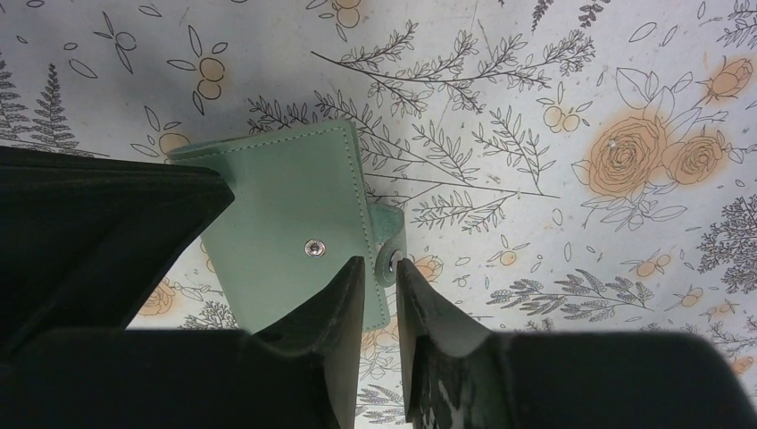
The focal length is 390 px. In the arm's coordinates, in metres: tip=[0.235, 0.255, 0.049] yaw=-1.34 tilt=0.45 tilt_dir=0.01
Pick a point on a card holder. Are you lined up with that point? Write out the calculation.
Card holder: pixel (301, 222)
Going straight down, the gripper lands at: (374, 237)
Gap right in the image ~ -0.031 m
Gap up in the image ~ 0.008 m
Image right, in the arm's axes = (cos(yaw), sin(yaw)) = (cos(-1.34), sin(-1.34)) = (0.229, -0.973)
Image up, in the arm's axes = (-sin(yaw), cos(yaw)) = (0.973, 0.229)
Move = gap right * image right + gap up * image up = -0.031 * (0.229, -0.973) + 0.008 * (0.973, 0.229) = (0.001, 0.032) m
Goal = tip + move = (0.235, 0.255) + (0.001, 0.032) = (0.236, 0.287) m
Distance to move = sqrt(0.001**2 + 0.032**2) = 0.032 m
Lined up (within 0.02 m)? 0.032 >= 0.02, so no
